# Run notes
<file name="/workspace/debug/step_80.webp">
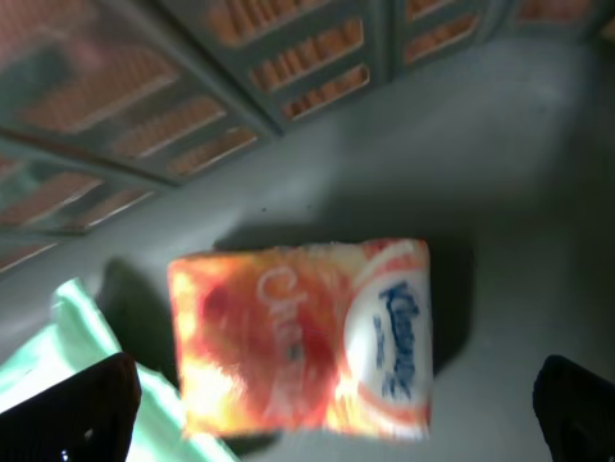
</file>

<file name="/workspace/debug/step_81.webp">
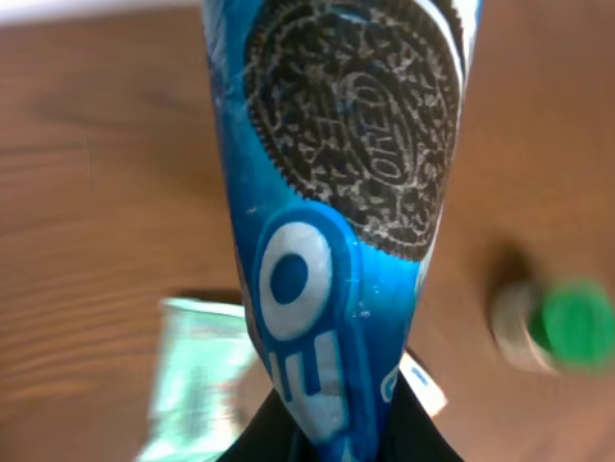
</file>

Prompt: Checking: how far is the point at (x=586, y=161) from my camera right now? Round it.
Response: 44 centimetres.

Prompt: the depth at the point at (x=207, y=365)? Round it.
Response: 35 centimetres.

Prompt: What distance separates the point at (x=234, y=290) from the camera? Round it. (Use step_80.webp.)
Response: 11 centimetres.

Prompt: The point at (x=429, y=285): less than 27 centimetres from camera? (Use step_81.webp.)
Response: No.

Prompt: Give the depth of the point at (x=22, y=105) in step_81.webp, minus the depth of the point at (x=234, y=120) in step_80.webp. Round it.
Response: 26 centimetres.

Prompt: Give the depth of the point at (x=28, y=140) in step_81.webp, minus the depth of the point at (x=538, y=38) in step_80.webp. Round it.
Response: 25 centimetres.

